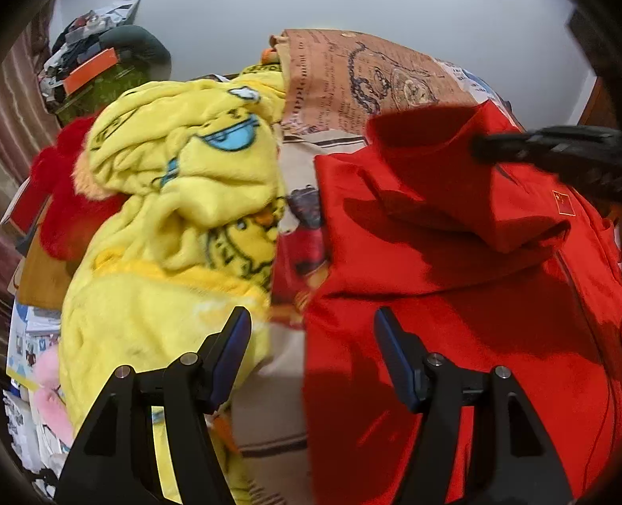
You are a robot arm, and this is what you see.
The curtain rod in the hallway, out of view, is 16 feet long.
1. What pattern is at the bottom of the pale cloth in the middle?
Stripes
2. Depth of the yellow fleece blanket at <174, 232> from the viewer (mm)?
~151mm.
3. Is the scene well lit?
Yes, with some shadows
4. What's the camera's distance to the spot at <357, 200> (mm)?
~261mm.
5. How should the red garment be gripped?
Pinch a fold of the fabric
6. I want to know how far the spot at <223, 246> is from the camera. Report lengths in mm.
~178mm.
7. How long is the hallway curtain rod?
The hallway curtain rod is 16 feet long.
